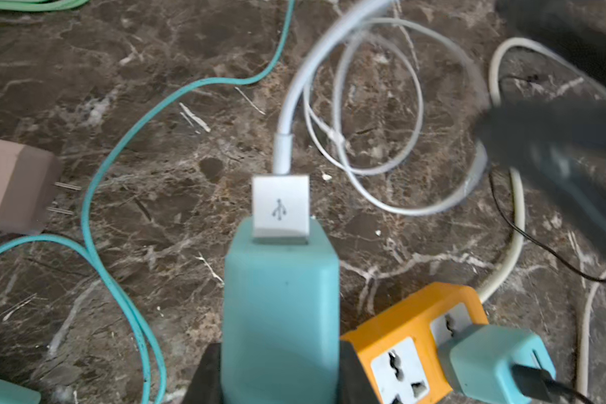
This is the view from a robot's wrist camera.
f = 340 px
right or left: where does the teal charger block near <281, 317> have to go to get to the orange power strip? right
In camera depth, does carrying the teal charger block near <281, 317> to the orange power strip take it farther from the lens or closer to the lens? farther
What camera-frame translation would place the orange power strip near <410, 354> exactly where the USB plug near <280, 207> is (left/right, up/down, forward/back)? left 0.085 m; up 0.102 m; back 0.139 m
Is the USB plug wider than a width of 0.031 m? no
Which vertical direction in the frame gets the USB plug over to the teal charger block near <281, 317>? down
